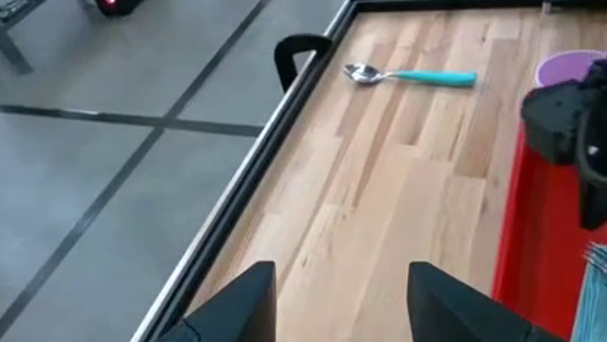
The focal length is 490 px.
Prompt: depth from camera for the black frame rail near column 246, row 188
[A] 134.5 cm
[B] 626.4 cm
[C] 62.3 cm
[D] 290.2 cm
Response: [C] 62.3 cm

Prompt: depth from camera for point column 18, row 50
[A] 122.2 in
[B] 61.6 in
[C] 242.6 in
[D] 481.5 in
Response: [A] 122.2 in

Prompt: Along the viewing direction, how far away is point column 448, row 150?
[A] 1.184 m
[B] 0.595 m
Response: [B] 0.595 m

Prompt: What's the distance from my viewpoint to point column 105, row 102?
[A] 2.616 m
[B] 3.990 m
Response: [A] 2.616 m

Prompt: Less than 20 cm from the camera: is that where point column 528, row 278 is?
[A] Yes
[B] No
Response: [B] No

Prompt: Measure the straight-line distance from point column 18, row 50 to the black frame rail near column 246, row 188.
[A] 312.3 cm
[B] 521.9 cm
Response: [A] 312.3 cm

